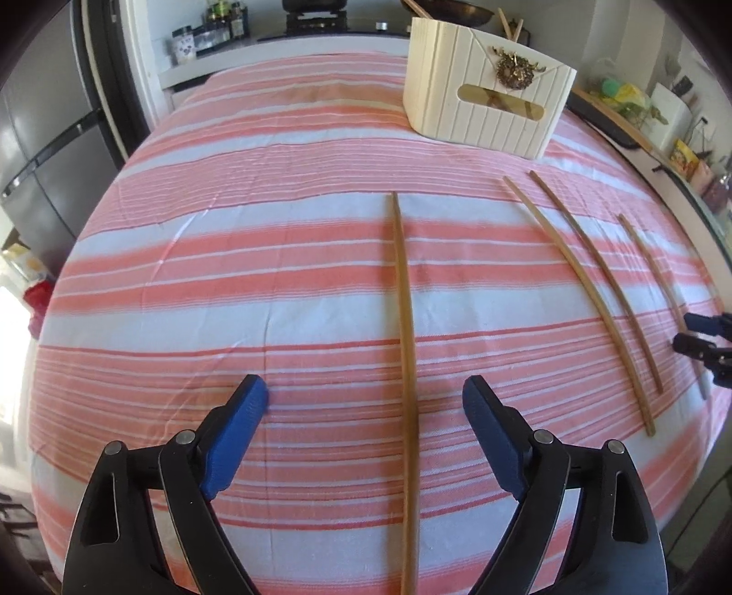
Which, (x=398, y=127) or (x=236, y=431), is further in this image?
(x=398, y=127)

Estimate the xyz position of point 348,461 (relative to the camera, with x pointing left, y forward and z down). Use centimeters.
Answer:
(0.6, 10.2, 6.4)

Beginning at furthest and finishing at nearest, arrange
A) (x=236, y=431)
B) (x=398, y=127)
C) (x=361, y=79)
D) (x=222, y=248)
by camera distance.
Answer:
(x=361, y=79) > (x=398, y=127) > (x=222, y=248) > (x=236, y=431)

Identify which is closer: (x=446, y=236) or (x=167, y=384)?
(x=167, y=384)

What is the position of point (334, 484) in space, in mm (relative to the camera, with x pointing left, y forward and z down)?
(12, 96, 73)

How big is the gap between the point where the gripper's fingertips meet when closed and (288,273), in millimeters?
66

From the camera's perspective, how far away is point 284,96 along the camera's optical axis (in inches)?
11.32

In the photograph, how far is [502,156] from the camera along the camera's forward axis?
0.760 ft

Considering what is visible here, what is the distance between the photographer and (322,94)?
290 millimetres

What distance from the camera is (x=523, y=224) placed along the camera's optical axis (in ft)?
0.59

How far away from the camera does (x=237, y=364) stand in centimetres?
12.0

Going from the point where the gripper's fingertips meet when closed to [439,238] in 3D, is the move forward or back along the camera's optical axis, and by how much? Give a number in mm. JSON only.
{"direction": "forward", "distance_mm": 36}

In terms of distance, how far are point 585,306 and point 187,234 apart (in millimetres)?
272

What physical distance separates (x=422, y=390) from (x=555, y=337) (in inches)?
3.48

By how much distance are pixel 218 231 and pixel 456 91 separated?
0.753ft

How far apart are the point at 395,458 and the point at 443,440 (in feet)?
0.07

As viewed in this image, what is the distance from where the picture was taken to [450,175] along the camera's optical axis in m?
0.20

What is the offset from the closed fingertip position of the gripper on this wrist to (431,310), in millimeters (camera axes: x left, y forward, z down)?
(-34, 10, -31)

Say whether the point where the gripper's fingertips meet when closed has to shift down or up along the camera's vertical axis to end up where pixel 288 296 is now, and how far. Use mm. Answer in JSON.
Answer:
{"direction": "up", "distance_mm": 38}

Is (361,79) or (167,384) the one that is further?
(361,79)

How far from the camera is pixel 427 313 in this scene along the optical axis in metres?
0.14

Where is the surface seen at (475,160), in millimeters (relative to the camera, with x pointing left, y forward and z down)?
(-101, 219, -129)

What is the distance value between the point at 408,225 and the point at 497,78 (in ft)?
0.58

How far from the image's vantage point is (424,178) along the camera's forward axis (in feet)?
0.65

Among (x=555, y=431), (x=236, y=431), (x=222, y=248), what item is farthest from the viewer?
(x=222, y=248)

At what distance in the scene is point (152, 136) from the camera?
10.02 inches

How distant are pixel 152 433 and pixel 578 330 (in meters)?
0.24
